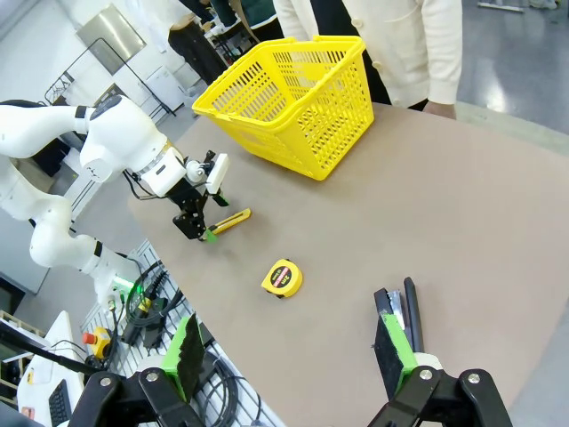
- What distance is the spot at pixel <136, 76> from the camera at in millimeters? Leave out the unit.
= 3714
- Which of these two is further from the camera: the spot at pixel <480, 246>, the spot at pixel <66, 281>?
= spot at pixel <66, 281>
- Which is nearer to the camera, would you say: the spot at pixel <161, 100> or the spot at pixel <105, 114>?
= spot at pixel <105, 114>
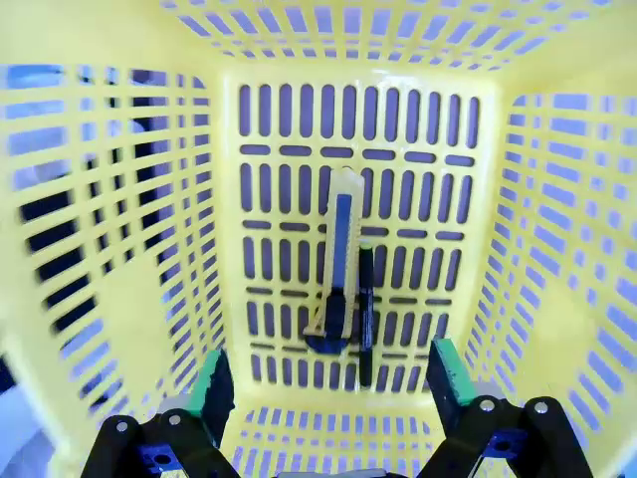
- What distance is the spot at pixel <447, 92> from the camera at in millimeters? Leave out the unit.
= 209
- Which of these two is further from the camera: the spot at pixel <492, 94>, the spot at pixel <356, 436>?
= spot at pixel <356, 436>
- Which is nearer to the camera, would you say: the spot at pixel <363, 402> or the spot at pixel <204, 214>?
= spot at pixel <204, 214>
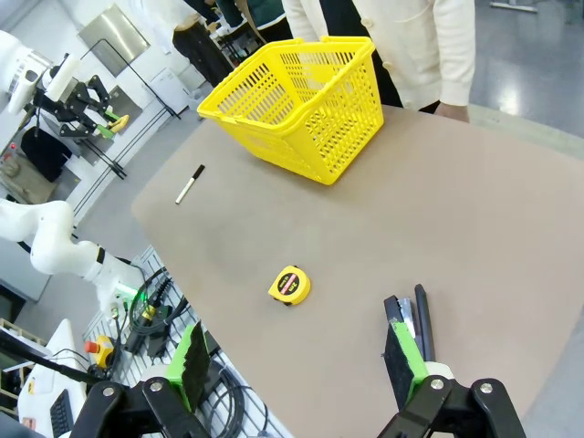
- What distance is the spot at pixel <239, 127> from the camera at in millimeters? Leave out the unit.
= 600
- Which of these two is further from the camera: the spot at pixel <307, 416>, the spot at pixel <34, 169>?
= spot at pixel <34, 169>
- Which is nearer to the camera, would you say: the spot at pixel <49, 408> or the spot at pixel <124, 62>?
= spot at pixel <49, 408>
